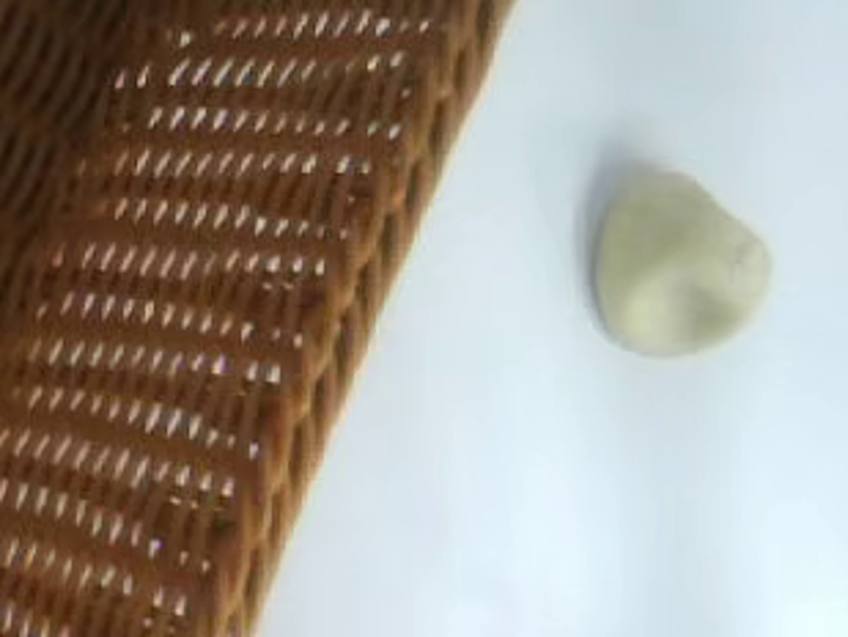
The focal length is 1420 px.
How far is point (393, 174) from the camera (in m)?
0.26
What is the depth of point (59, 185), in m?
0.30
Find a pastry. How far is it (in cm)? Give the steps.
Pixel: (676, 259)
Edge pixels: (608, 209), (732, 333)
Apparent span = sqrt((732 - 608)**2 + (333 - 209)**2) = 175 px
Physical span ~ 5.6 cm
Depth = focal length * physical span / apparent span = 1420 * 5.6 / 175 = 45.4 cm
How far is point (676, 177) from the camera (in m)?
0.45
